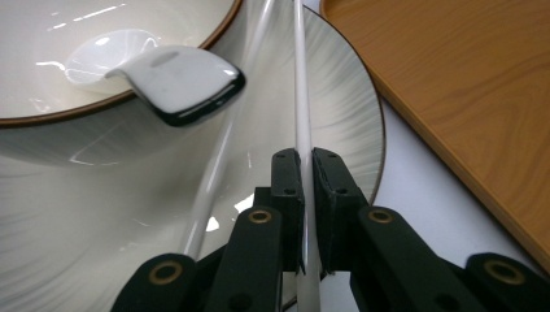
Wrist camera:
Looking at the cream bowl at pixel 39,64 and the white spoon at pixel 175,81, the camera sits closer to the white spoon.
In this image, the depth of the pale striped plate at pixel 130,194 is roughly 4.9 inches.
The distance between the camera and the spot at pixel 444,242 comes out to 5.0 inches.
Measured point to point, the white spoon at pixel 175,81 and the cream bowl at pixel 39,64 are 4.1 inches apart.
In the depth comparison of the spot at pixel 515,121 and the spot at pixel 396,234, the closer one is the spot at pixel 396,234.
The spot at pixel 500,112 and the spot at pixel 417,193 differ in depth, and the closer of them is the spot at pixel 417,193.
